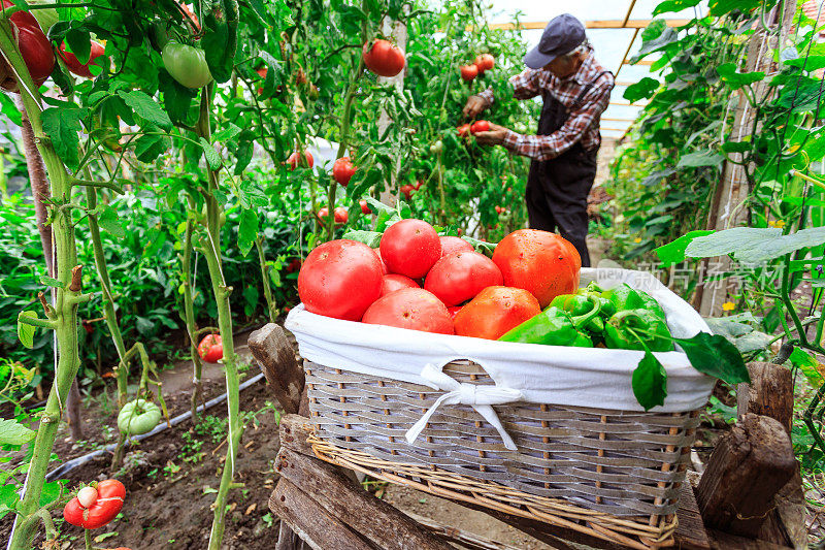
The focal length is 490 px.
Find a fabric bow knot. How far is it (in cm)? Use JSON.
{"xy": [466, 397], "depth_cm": 44.9}
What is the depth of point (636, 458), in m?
0.43
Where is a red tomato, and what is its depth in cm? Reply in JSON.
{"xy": [538, 263], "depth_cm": 60.4}
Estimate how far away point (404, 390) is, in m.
0.50
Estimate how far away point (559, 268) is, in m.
0.60
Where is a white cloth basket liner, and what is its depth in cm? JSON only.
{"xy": [514, 358], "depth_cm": 42.6}
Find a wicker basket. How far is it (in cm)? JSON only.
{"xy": [527, 479], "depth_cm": 48.0}
